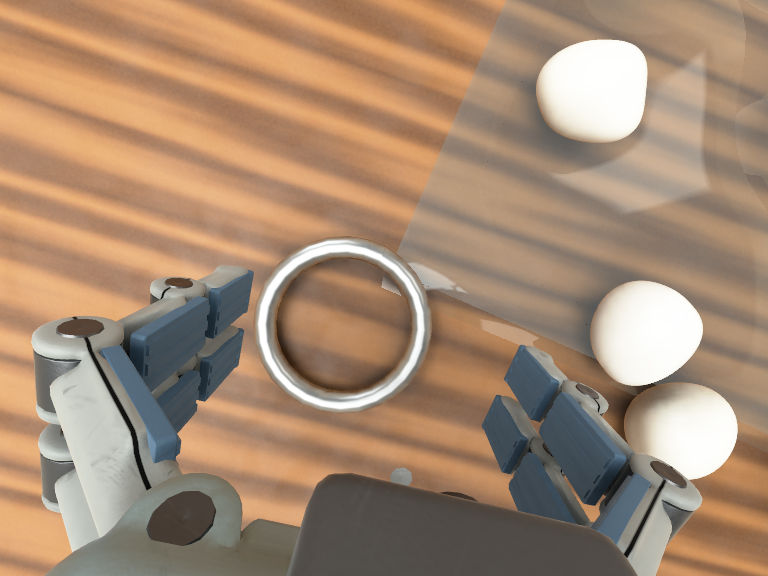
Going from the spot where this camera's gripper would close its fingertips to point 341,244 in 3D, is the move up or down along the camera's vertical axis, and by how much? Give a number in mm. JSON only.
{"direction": "up", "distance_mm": 57}

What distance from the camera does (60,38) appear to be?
0.19 metres

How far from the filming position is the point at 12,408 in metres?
0.20

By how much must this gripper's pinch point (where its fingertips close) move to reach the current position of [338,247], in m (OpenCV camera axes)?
(-0.025, -0.055, 0.049)

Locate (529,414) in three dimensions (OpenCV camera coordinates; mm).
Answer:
(57, 50, 125)

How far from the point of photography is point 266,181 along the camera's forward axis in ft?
0.67

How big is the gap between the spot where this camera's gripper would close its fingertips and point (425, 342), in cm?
6.3

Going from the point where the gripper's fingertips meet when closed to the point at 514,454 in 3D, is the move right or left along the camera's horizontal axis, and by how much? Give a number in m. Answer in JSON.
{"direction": "right", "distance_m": 0.056}

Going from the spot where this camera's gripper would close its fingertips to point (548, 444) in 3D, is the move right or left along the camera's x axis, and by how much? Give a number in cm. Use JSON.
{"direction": "right", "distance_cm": 6.0}

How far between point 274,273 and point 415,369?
0.348ft

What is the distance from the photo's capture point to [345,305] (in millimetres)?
212

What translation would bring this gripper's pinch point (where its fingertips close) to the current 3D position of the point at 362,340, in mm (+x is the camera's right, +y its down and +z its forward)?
(-11, 5, 67)

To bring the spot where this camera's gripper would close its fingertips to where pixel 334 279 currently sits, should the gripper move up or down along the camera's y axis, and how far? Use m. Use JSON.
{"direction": "up", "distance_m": 0.036}

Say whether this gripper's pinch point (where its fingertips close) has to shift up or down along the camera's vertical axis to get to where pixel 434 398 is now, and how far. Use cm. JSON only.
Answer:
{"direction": "down", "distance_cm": 4.5}

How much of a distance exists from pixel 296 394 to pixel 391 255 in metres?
0.10

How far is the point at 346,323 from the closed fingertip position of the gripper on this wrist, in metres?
0.07

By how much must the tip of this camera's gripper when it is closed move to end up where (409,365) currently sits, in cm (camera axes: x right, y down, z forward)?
(1.9, 1.9, 5.5)

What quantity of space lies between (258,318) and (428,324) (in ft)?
0.34

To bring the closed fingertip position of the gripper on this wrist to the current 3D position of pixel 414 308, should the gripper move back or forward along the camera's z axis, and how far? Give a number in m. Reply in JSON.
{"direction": "forward", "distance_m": 0.055}

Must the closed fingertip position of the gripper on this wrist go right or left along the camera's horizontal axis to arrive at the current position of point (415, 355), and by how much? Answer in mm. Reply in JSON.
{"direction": "right", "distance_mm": 23}
